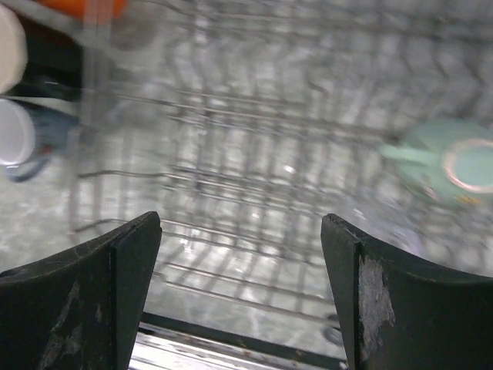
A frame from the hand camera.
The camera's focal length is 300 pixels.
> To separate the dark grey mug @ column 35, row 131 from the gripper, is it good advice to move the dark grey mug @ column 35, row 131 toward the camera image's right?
no
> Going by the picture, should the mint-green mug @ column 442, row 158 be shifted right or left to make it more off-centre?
right
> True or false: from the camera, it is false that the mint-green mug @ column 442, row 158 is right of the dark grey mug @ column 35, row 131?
false
